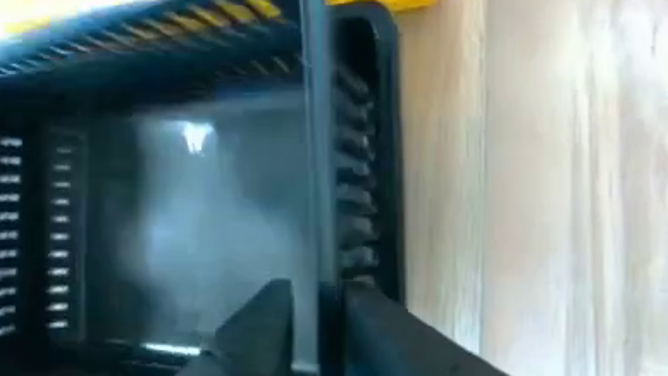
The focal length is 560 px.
Next: depth of the spot at 238,254 minus depth of the spot at 255,350. Use centimeters. No need to be exact.

13

Next: depth of the spot at 257,111 minus depth of the spot at 358,207. Use centimeters. No need to be exact.

8

Depth to the spot at 575,57, please. Use centimeters. No need to be exact.

22

What is the direct line distance between the spot at 169,338 and the spot at 255,350? Use centimeters. No need to be exact.

15

What distance separates the spot at 667,202 from the camera? Use centimeters. No need to be exact.

21

